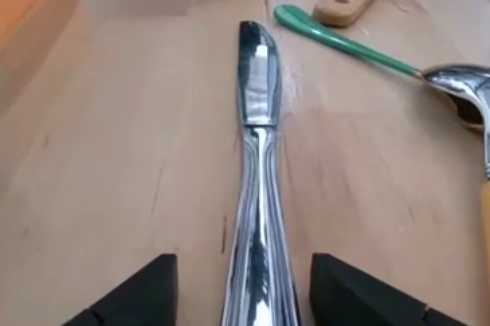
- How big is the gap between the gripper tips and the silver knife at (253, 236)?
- Distance is 1.3 centimetres.
